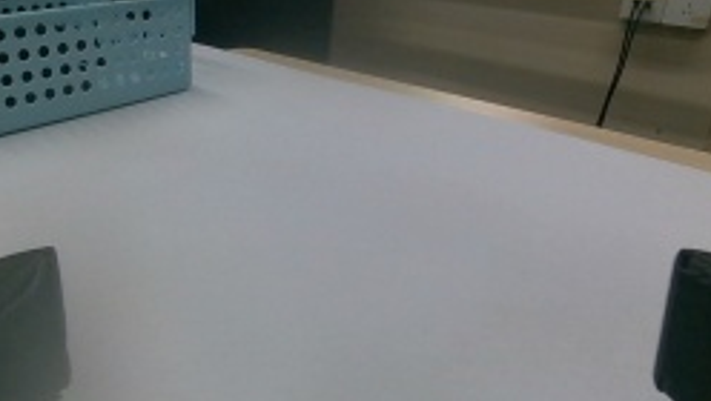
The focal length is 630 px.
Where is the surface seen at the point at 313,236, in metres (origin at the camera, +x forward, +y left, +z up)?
(0.322, 0.022, -0.019)

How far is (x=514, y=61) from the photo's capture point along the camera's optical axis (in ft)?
5.149

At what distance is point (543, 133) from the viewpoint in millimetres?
475

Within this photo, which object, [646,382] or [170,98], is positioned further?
[170,98]

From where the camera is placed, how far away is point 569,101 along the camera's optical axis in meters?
1.535

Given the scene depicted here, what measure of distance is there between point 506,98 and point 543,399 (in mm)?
1462

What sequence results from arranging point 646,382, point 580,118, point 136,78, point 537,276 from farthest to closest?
point 580,118
point 136,78
point 537,276
point 646,382

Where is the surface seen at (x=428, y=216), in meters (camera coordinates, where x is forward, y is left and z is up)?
(0.348, -0.039, -0.009)

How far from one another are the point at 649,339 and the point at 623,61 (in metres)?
1.319

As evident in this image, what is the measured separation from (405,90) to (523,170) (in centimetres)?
24.9

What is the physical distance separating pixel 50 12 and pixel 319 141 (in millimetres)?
210

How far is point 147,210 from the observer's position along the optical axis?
341mm

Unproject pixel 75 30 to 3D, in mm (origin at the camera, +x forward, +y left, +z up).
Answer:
(445, 205, 125)

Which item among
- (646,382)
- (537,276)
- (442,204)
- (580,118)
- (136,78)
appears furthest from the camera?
(580,118)

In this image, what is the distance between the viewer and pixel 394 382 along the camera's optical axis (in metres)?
0.227

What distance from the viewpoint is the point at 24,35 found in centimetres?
41.8

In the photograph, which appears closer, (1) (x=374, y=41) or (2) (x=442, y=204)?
(2) (x=442, y=204)

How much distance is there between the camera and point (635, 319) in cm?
26.9

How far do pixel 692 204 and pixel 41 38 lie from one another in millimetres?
433

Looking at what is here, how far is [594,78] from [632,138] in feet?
3.353

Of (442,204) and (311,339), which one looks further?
(442,204)

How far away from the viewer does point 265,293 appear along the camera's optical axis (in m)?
0.274

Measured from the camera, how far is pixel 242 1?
123.4cm
